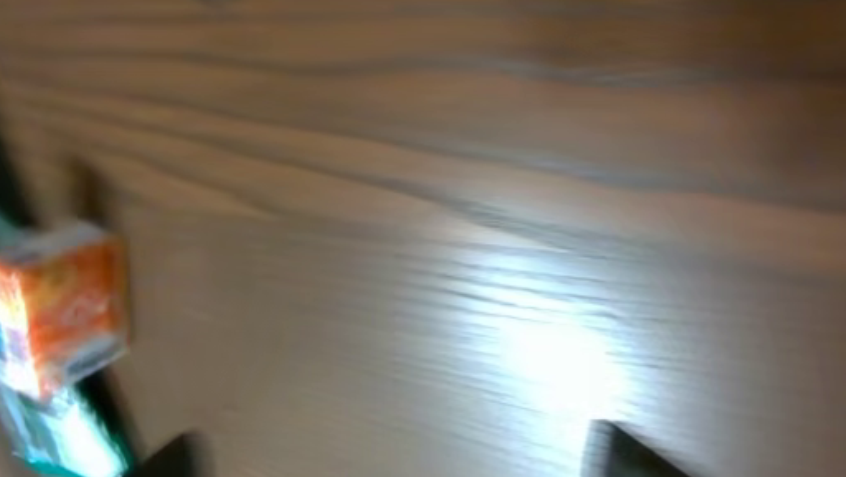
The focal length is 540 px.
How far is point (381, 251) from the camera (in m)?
0.190
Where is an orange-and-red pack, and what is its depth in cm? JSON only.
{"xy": [55, 279], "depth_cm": 23.5}
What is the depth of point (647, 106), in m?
0.133
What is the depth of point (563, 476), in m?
0.192
